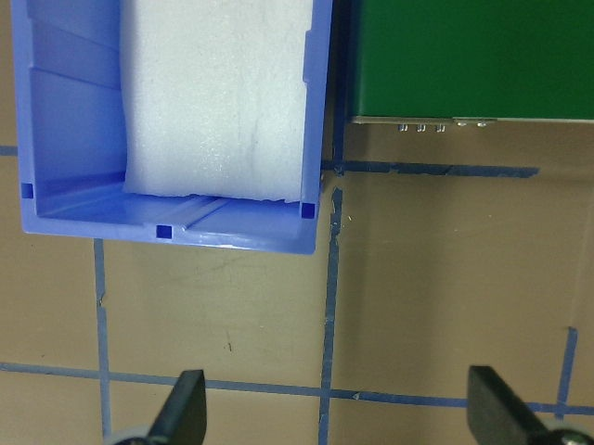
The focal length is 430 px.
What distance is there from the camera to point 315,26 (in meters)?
0.28

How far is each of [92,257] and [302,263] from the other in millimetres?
212

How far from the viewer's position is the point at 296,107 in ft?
1.25

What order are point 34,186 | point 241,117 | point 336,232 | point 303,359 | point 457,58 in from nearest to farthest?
point 34,186, point 457,58, point 241,117, point 336,232, point 303,359

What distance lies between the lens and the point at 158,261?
1.408ft

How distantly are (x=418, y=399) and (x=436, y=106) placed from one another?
0.29m

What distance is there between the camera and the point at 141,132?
0.39m

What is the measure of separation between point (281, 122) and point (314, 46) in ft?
0.36

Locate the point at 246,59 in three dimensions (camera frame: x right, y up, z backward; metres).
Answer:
(-0.048, 0.142, -0.376)

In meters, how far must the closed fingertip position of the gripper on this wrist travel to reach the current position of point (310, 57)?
0.20

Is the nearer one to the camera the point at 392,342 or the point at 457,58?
the point at 457,58

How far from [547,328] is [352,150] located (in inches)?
10.15

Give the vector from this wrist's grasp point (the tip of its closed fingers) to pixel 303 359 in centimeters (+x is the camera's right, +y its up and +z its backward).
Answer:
(-0.9, -8.3, -28.0)

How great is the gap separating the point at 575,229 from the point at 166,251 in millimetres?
389

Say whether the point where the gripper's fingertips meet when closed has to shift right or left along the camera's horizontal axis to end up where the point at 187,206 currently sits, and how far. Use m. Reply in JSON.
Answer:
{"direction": "left", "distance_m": 0.110}

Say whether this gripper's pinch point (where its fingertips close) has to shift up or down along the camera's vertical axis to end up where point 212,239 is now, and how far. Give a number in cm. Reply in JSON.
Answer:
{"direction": "up", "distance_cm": 4.6}

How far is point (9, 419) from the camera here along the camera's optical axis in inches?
18.88

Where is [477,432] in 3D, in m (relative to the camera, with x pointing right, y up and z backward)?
(0.056, -0.067, -0.137)

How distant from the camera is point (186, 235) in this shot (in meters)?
0.30

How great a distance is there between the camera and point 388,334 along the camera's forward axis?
429 millimetres

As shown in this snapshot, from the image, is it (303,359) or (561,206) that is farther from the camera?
(303,359)

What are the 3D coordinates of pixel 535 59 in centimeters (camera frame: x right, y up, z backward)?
(17.5, 12.1, -31.8)

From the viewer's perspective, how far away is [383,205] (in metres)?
0.40

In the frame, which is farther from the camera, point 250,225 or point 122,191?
point 122,191

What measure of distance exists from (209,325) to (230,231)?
0.17 m

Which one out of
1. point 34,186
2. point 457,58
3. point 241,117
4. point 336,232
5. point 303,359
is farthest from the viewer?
point 303,359

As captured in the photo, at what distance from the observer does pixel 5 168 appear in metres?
0.42
